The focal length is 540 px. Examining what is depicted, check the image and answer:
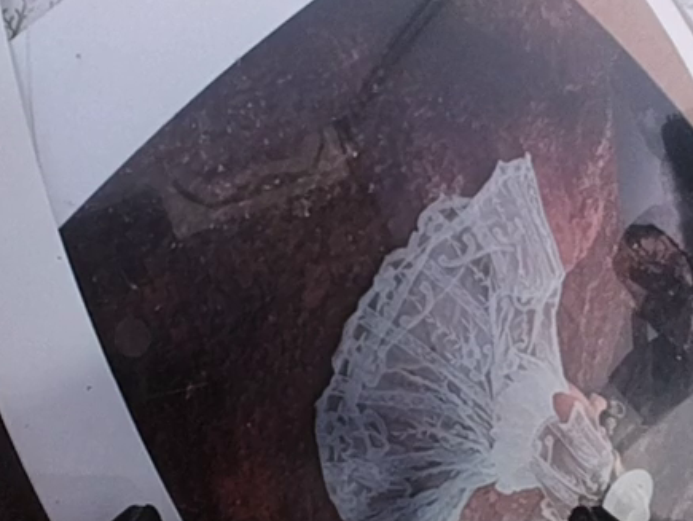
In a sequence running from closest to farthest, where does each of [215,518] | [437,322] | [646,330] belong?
[215,518]
[437,322]
[646,330]

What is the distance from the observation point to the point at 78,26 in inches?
4.89

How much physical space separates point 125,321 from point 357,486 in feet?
0.208

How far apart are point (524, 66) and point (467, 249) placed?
0.241ft

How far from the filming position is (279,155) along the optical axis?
131mm

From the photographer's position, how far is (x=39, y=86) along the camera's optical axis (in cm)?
11.8

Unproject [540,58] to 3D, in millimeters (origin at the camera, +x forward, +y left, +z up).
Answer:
(172, -67, 71)

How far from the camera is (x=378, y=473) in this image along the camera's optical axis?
0.388 feet

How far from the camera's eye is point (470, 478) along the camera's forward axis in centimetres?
12.5

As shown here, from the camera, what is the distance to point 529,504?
0.128 meters

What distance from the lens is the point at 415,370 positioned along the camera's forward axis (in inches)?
5.02

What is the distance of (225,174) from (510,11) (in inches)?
4.80

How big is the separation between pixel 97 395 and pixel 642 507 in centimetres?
15.7

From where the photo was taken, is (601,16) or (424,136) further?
(601,16)

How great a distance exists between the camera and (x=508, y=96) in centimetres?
16.1

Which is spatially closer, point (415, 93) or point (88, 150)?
point (88, 150)

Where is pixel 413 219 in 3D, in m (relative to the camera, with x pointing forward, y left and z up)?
(0.138, -0.017, 0.011)

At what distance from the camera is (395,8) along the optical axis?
0.157 metres

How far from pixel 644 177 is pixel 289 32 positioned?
0.432 ft

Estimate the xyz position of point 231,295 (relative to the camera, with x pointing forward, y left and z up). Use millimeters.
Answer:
(119, 25, -8)

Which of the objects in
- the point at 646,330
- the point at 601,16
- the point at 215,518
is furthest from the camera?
the point at 601,16
